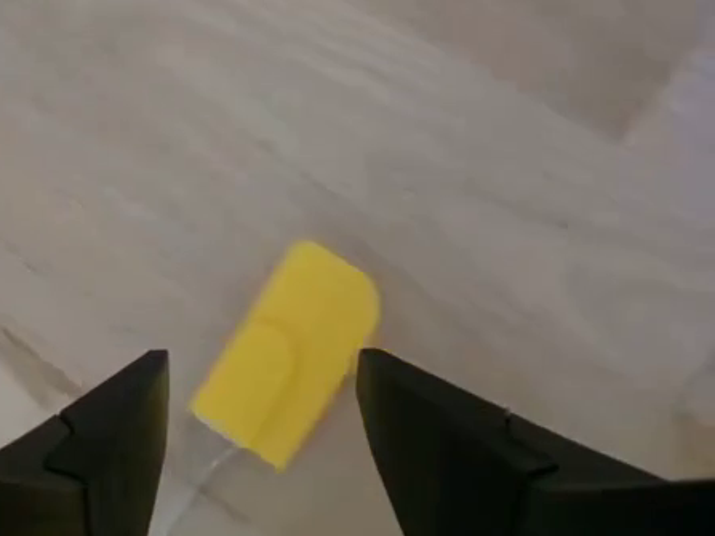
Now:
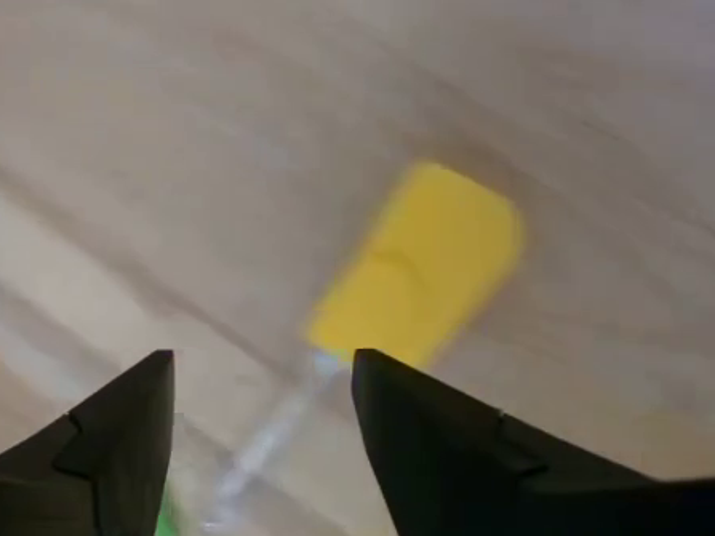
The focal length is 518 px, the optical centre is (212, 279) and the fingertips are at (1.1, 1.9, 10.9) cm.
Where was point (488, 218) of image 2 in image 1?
[354, 289]
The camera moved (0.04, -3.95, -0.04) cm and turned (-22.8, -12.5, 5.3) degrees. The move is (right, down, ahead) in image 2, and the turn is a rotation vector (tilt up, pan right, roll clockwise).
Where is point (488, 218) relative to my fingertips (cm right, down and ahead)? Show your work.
In image 1: (354, 289)
Lens distortion: small
Corrected for the turn = (354, 289) rotated by (22.8, 12.5, -5.3) degrees = (495, 40)
Disparity in y = 40 − 218 = -178 px
Pixels from centre = 40 − 279 = -239 px
Depth = (focal length × move down − pixels from centre × move ahead) ÷ disparity = (518 × (-3.95) − (-239) × (-0.04)) ÷ (-178) = (-2046.1 − 9.56) ÷ (-178) = -2055.66 ÷ (-178) = 11.5 cm
Right of the camera = (x − centre x) × depth ÷ focal length = (488 − 212) × 11.5 ÷ 518 = 6.1 cm
Down from the camera = (y − centre y) × depth ÷ focal length = (218 − 279) × 11.5 ÷ 518 = -1.4 cm
From the fingertips = (right, down, depth) − fingertips = (6.1, -1.4, 11.5) − (1.1, 1.9, 10.9) = (5.0, -3.3, 0.6) cm
If I closed now, would that point be between the fingertips? no
